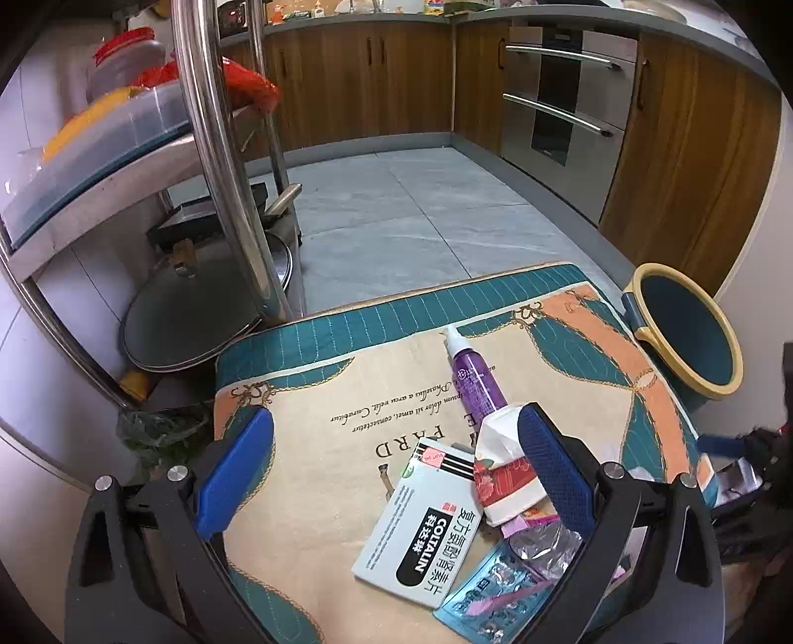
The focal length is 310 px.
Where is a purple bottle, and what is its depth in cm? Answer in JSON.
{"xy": [477, 388], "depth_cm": 25.8}
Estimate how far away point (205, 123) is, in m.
0.16
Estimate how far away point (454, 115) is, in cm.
132.8
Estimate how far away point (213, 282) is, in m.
0.41
